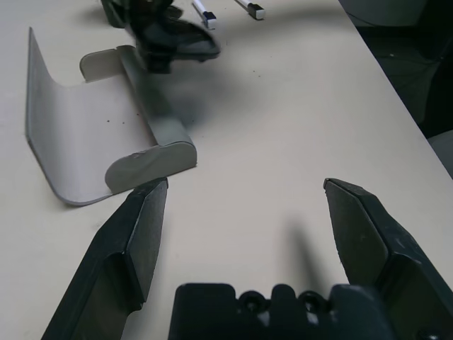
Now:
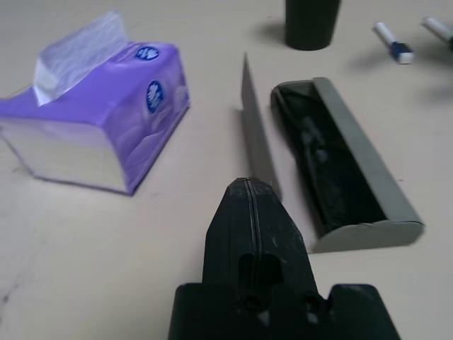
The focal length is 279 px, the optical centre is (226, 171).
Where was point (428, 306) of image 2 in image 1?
[203, 207]
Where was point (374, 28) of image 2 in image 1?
[192, 3]
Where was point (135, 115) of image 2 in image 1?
out of view
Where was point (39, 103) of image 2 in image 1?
out of view
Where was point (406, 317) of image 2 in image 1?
[185, 221]
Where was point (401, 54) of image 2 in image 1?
[208, 21]
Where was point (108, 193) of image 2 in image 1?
out of view
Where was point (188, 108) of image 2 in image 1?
out of view
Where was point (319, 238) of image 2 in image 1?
[109, 179]
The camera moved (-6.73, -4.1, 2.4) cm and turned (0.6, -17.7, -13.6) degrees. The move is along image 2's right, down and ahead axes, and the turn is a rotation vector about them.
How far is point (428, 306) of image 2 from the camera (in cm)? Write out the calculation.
In image 1: (203, 207)
Lens distortion: small
Corrected for the turn = (203, 207) rotated by (-0.6, 17.7, 13.6) degrees = (281, 214)
Parallax in x = 281 - 428 = -147 px
Pixels from centre = 281 - 226 = 55 px
Depth = (focal length * move right - pixels from centre * move ahead) / parallax = (279 * (-6.73) - 55 * 2.4) / (-147) = (-1877.67 - 132) / (-147) = -2009.67 / (-147) = 13.7 cm
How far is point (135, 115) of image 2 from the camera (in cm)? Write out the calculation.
In image 1: out of view, so can't triangulate
Estimated depth ~ 19.4 cm
